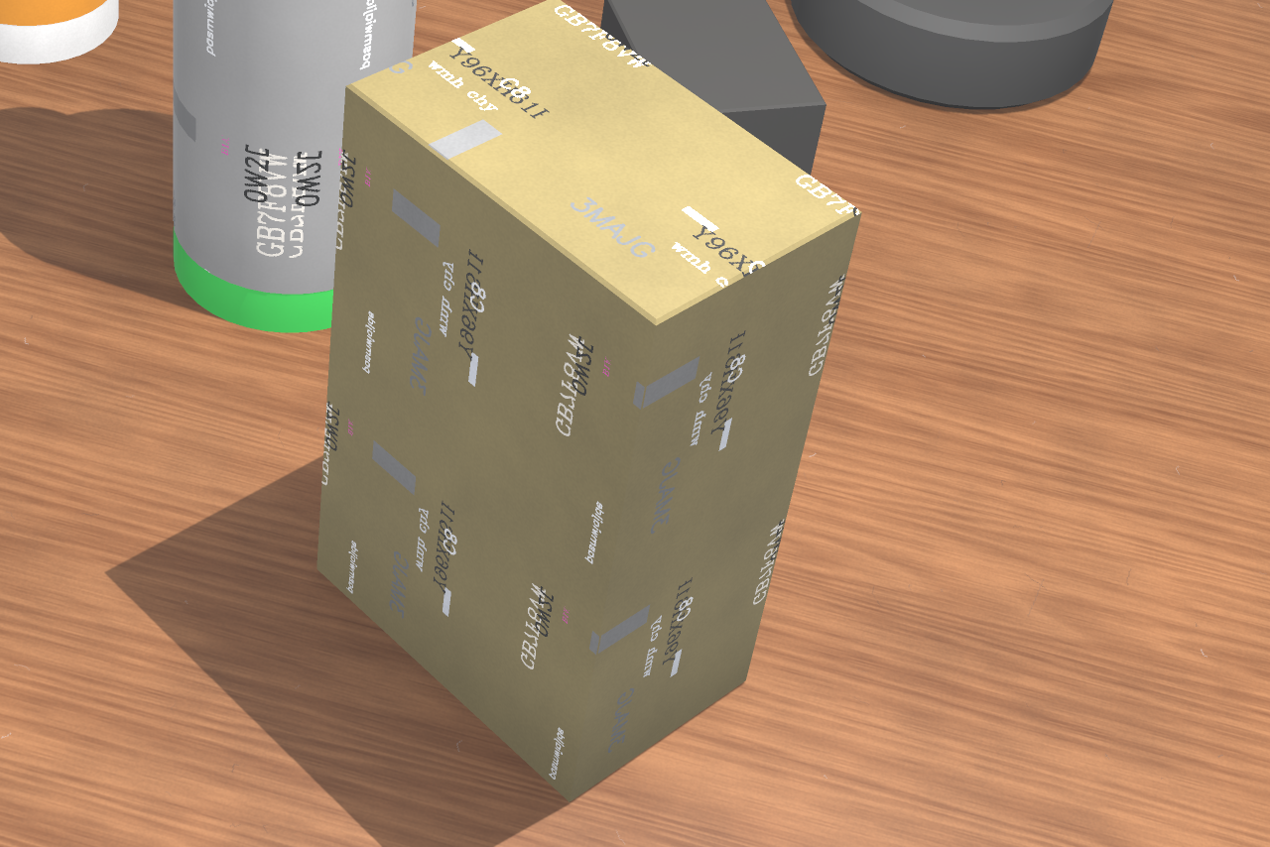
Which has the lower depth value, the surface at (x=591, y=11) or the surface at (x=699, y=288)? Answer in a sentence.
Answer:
Of the two, the surface at (x=591, y=11) and the surface at (x=699, y=288), the one nearest the camera is the surface at (x=699, y=288).
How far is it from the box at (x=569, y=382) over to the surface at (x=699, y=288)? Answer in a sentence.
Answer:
The box at (x=569, y=382) and the surface at (x=699, y=288) are 4.0 cm apart.
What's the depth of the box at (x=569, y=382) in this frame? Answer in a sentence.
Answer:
The distance from the camera to the box at (x=569, y=382) comes out to 52.2 cm.
